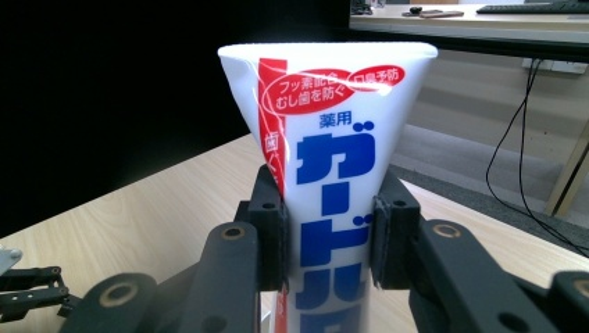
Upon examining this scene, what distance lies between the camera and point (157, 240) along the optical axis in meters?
0.399

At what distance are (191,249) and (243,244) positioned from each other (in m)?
0.350

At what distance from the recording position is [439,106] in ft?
4.580

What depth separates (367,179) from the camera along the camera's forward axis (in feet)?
0.262

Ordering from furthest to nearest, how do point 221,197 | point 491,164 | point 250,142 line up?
point 491,164
point 250,142
point 221,197

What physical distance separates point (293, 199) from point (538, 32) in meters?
1.190

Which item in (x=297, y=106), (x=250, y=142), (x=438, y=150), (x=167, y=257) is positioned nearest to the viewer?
(x=297, y=106)

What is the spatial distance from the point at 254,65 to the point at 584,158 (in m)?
1.533

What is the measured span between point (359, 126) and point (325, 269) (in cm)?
4.1

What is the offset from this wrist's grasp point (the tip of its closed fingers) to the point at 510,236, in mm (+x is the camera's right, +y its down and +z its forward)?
(249, 78, 245)

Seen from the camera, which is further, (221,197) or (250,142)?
(250,142)

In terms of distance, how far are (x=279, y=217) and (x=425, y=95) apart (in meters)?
1.523

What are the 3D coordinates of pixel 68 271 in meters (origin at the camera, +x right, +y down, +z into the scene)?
(-0.276, 0.129, 0.368)

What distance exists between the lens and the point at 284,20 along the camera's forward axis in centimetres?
96.5

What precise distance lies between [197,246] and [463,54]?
129.5 centimetres

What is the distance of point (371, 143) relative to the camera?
77mm

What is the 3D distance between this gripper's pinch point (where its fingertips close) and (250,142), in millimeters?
524

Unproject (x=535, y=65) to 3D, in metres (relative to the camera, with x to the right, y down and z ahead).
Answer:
(0.864, -0.359, 1.072)

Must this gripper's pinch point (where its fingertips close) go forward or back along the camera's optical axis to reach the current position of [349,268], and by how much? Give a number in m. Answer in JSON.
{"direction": "back", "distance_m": 0.026}

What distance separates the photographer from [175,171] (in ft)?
1.809

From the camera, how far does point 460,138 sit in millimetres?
1402

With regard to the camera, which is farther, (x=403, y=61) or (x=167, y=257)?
(x=167, y=257)

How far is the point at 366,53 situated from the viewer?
0.073 m

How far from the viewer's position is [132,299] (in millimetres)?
55

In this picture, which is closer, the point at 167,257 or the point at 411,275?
the point at 411,275

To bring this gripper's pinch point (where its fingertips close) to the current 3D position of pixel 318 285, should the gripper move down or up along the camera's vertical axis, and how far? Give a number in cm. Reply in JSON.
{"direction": "down", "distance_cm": 2.8}

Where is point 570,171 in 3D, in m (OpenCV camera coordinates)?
(1.073, 0.021, 1.165)
